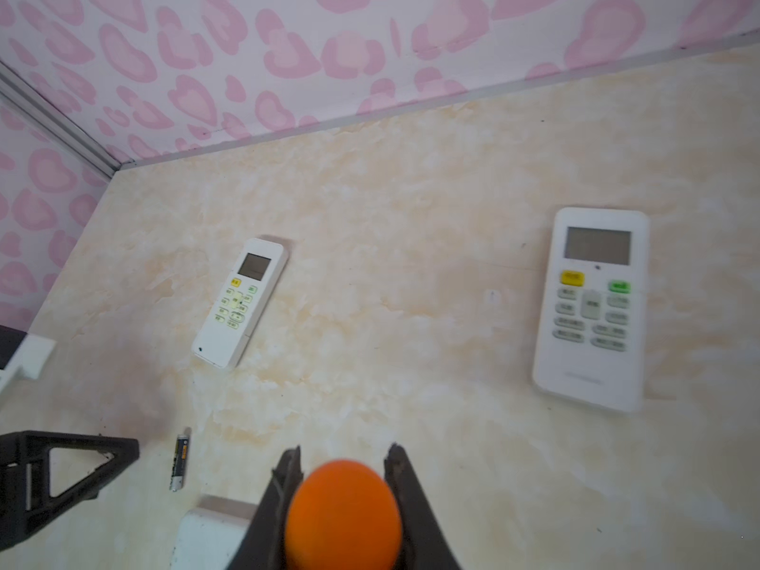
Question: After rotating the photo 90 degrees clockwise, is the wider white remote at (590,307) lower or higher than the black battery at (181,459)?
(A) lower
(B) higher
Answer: A

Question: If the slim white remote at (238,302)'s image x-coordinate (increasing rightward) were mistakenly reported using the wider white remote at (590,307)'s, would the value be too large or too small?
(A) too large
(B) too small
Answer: A

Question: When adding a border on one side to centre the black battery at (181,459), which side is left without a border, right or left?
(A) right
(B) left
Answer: A

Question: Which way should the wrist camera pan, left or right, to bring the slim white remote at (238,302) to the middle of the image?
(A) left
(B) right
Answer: A

